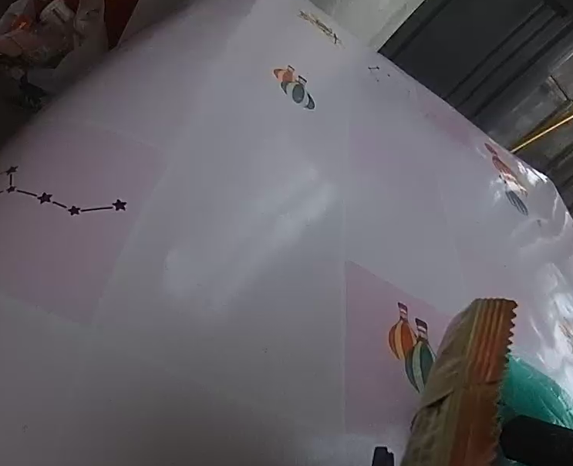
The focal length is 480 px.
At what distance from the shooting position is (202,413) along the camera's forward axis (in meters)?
0.139

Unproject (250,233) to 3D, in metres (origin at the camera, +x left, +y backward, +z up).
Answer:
(0.016, -0.207, 0.000)

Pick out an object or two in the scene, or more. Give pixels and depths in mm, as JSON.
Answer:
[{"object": "snack packet", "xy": [451, 441], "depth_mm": 80}]

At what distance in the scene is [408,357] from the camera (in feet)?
0.679

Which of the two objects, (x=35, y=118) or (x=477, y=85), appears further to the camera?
(x=477, y=85)

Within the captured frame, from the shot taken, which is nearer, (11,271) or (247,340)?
(11,271)

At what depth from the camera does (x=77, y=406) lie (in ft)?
0.395

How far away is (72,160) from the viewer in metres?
0.181

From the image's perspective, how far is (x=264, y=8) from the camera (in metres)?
0.429

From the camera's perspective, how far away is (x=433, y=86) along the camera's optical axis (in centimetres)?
98.4

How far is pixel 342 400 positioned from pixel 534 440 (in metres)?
0.074

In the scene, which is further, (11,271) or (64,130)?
(64,130)

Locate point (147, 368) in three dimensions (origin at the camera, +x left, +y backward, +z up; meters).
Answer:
(0.045, -0.140, -0.039)

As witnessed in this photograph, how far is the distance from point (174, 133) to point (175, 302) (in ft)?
0.321

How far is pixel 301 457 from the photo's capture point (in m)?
0.144

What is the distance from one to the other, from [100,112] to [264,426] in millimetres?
160

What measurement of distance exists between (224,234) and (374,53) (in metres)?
0.419

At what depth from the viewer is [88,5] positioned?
36.61 inches
